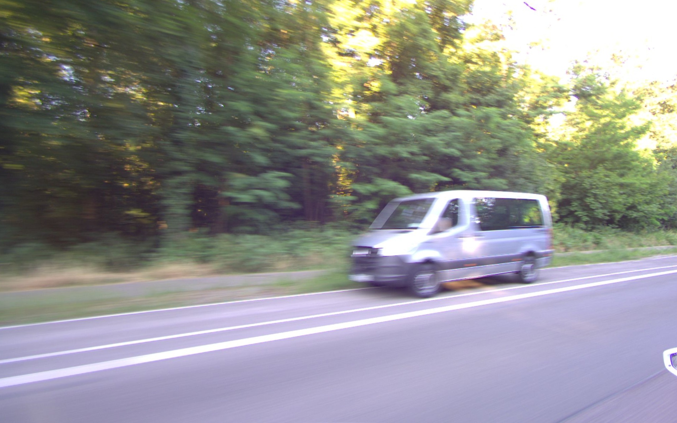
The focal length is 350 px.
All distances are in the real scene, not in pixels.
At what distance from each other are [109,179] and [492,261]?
734 inches

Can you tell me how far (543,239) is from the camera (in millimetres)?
9556

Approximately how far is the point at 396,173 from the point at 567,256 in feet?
27.7

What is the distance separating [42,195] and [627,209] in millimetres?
36206

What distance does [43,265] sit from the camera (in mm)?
10217

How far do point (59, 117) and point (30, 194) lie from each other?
10.6 m

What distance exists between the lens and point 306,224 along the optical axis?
16.0 m

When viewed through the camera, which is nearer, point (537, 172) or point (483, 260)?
point (483, 260)

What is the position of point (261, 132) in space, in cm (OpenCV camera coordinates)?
(-245, -242, 1112)

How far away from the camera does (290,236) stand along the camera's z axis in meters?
13.9

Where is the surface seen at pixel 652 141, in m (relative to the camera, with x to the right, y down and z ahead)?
(33.85, -7.28, 37.40)

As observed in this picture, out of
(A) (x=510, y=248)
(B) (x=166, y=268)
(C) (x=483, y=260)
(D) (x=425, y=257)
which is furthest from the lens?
(B) (x=166, y=268)

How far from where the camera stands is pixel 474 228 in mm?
8077

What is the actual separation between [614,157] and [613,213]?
4.07 m

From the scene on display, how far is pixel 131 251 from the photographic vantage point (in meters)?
11.6

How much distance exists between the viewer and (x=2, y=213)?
10.2 metres

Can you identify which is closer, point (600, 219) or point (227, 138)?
point (227, 138)

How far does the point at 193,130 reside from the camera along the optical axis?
11714 mm

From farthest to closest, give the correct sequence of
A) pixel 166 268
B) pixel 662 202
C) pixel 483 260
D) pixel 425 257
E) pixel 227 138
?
1. pixel 662 202
2. pixel 227 138
3. pixel 166 268
4. pixel 483 260
5. pixel 425 257

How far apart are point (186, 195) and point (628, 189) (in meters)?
32.9

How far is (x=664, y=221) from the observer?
34.1 metres

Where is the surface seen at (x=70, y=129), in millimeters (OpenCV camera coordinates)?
(-7610, -2250, 10012)

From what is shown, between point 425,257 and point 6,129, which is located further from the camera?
point 6,129
